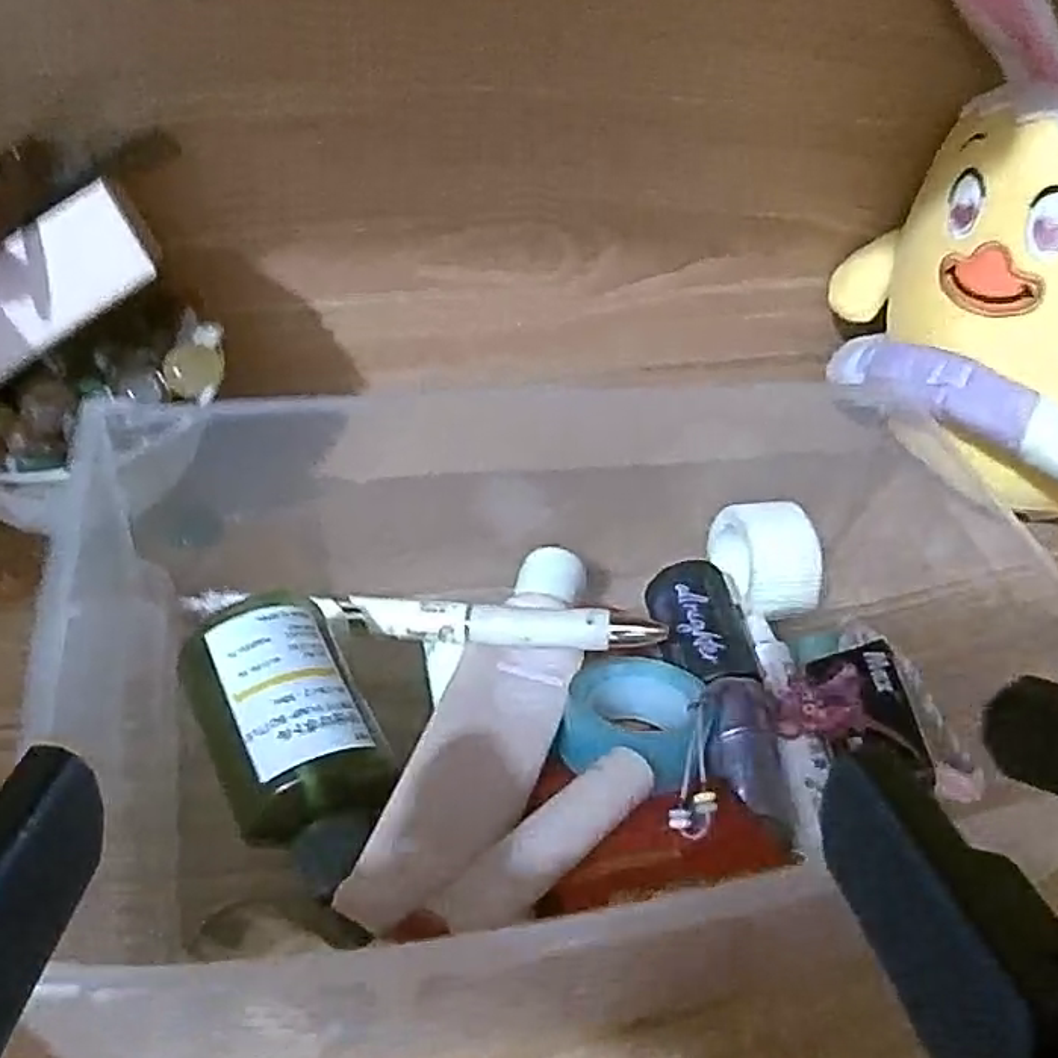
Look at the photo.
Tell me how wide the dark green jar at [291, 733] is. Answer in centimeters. 3.7 cm.
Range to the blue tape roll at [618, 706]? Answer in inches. 9.2 in.
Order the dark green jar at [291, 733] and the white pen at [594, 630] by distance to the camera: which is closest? The dark green jar.
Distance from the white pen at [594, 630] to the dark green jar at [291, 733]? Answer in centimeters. 8.9 cm.
